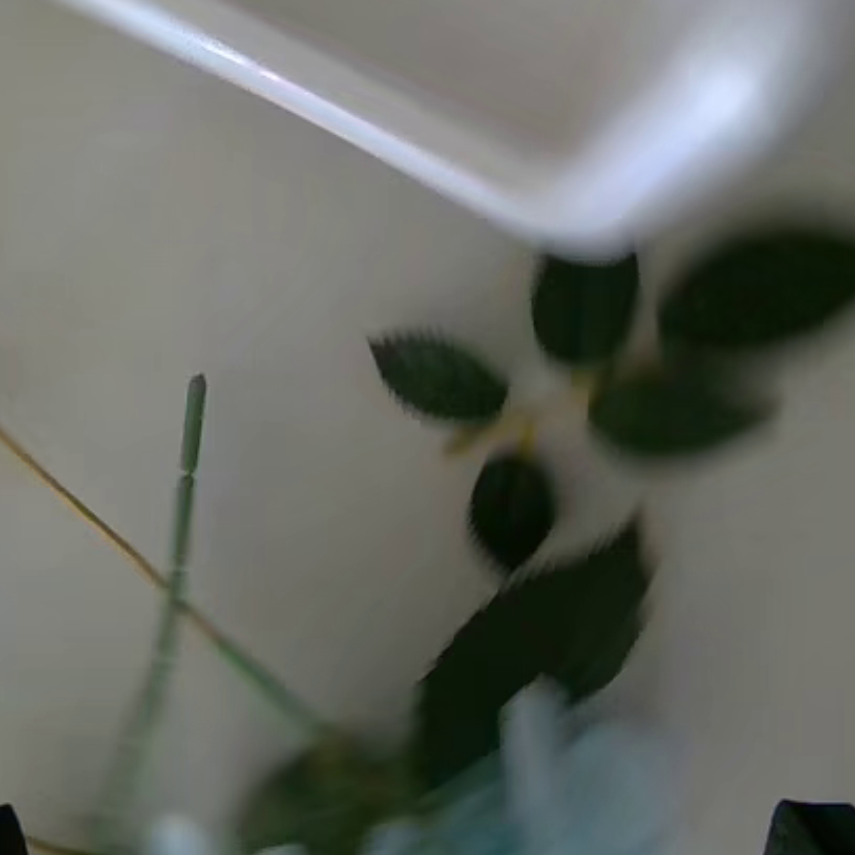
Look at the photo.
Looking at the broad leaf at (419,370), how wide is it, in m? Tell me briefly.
The broad leaf at (419,370) measures 0.025 m across.

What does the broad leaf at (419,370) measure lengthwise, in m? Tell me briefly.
At its longest, the broad leaf at (419,370) measures roughly 0.046 m.

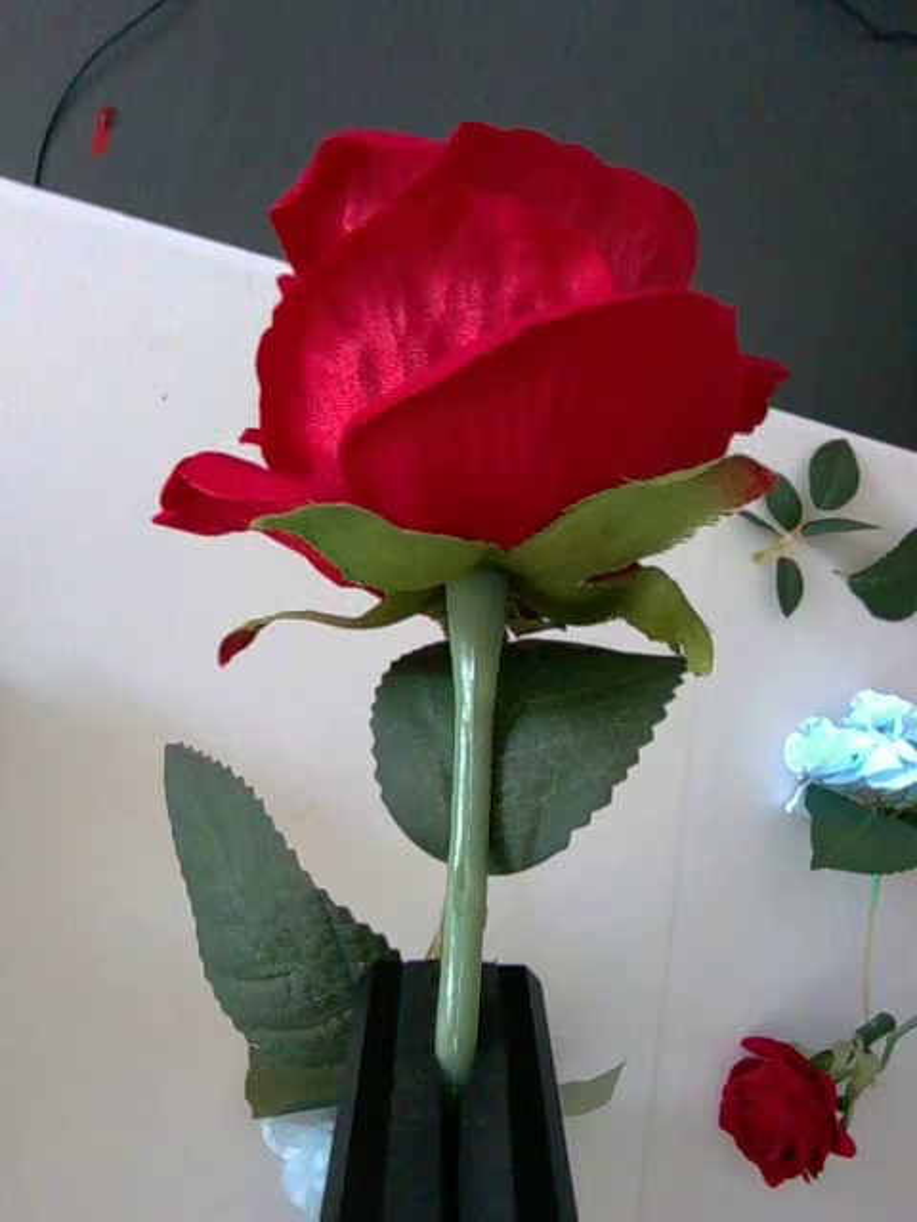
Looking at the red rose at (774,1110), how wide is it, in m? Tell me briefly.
The red rose at (774,1110) measures 0.077 m across.

